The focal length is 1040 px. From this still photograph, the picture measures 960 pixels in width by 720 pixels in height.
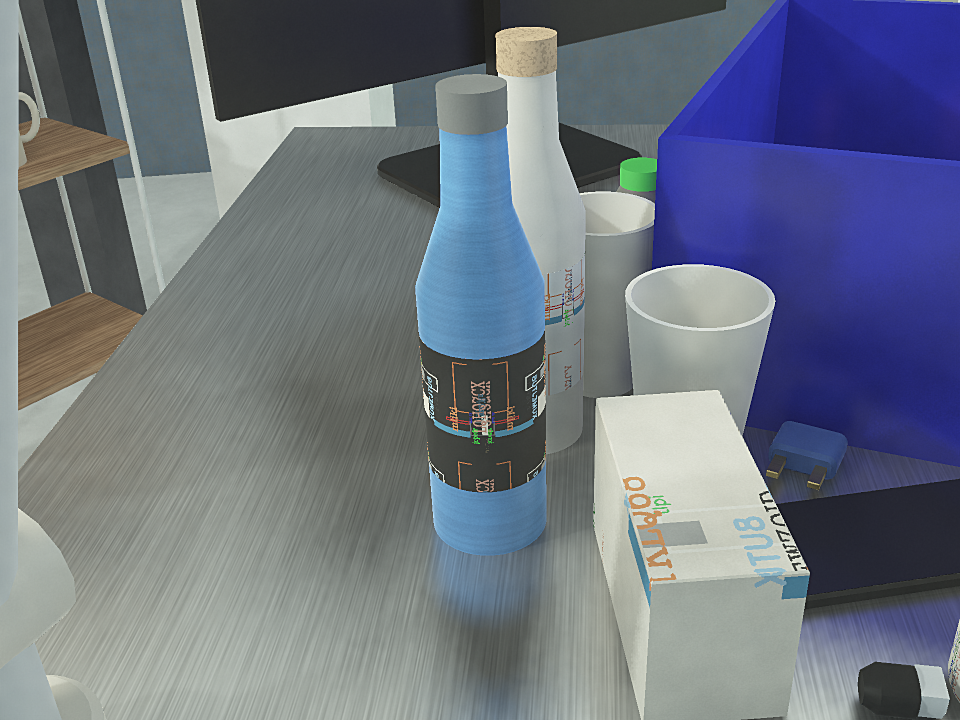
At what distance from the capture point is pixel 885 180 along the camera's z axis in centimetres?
51.5

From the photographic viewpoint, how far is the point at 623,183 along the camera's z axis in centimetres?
69.6

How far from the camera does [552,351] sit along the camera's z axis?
56.5 cm

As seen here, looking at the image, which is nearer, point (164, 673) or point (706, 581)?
point (706, 581)

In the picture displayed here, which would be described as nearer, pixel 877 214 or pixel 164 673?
pixel 164 673

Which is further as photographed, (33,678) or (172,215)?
(172,215)

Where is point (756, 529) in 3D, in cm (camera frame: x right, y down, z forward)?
(11.0, 6.7, 41.2)

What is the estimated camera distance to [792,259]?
21.81 inches

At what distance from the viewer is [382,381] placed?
2.216 feet

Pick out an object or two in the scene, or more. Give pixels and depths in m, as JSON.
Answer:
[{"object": "monitor", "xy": [400, 47], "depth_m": 0.884}, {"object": "charger", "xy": [806, 452], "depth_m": 0.565}]

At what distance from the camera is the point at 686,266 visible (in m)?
0.564

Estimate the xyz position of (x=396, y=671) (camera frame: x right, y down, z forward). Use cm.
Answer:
(-3.7, 13.8, 46.1)

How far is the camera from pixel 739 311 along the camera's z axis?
1.836ft

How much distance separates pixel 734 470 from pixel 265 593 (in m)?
0.233

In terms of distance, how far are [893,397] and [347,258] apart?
44.5 centimetres

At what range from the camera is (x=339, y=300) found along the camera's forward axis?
0.779 metres

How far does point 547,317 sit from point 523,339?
86mm

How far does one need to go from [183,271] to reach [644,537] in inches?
21.27
